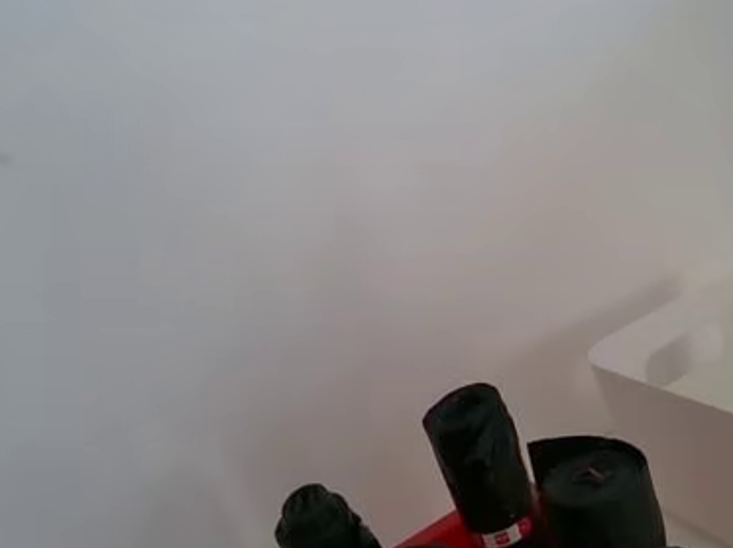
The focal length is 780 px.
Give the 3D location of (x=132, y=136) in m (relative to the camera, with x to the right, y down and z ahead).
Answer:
(-0.134, -0.079, 0.473)

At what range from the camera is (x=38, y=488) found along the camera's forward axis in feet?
1.547

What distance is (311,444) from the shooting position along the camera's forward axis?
53.4 centimetres

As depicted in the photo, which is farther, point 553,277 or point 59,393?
point 553,277

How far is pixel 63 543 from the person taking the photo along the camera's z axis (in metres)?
0.479

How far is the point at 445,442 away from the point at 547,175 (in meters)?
0.270

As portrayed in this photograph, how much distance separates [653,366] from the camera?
0.554 meters

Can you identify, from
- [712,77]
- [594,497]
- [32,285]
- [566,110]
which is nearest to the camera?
[594,497]

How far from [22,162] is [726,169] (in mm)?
534

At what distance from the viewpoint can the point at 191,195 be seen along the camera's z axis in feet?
1.603

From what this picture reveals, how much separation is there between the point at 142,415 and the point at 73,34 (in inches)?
8.74

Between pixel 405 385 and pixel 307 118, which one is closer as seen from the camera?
pixel 307 118

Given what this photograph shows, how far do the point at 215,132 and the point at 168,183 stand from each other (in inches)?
1.66

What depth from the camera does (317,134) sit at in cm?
51.3

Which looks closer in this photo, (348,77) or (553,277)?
(348,77)

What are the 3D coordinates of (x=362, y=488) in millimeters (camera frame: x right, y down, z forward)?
(-3, 154, 552)

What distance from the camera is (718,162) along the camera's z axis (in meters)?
0.643

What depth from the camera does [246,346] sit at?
0.510m

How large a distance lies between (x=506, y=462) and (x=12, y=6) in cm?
35.5

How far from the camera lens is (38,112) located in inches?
17.87

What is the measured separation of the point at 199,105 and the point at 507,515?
299mm

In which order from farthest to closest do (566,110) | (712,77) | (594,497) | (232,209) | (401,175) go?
(712,77) > (566,110) > (401,175) > (232,209) > (594,497)

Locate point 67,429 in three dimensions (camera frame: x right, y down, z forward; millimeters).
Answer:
(-175, 92, 474)
